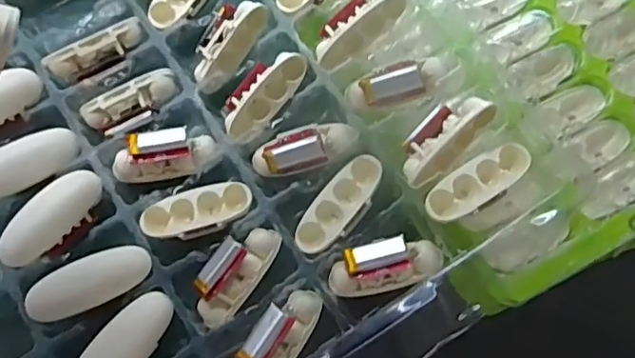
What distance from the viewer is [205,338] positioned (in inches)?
12.69

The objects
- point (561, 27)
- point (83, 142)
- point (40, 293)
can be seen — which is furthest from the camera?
point (561, 27)

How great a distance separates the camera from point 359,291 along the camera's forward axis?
0.338 metres

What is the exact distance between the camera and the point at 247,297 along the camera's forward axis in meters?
0.341

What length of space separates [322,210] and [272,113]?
71 millimetres

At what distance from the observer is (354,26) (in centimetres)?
35.7

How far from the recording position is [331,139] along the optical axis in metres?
0.356

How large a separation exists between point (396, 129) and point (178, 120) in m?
0.139

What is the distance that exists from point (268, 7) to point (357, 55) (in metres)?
0.063

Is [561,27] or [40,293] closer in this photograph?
[40,293]

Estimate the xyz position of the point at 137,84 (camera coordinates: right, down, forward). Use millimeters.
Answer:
(-111, -58, 364)

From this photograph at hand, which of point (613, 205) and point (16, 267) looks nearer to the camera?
point (16, 267)

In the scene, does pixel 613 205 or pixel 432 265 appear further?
pixel 613 205

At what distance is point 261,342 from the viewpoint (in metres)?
0.319

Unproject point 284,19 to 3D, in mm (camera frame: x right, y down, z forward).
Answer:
(-20, -97, 362)

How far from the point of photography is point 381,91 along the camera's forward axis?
13.78 inches

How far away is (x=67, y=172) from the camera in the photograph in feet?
1.148

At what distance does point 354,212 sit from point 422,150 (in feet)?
0.176

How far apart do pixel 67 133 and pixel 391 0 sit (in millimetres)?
211

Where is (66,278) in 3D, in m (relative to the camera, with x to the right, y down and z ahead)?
(-0.135, 0.053, 0.318)

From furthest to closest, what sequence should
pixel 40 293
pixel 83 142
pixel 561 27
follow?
pixel 561 27 → pixel 83 142 → pixel 40 293

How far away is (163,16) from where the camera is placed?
387 mm

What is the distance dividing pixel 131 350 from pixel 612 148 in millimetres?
339
